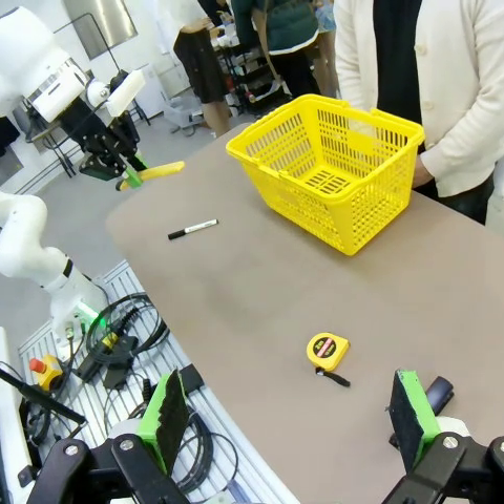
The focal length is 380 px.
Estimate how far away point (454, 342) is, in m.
0.566
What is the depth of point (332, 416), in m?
0.549
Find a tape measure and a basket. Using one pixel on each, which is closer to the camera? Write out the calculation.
Tape measure: at (327, 349), depth ≈ 60.5 cm
Basket: at (336, 167), depth ≈ 91.4 cm
Depths: 60.5 < 91.4
Closer: tape measure
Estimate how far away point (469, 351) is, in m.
0.547
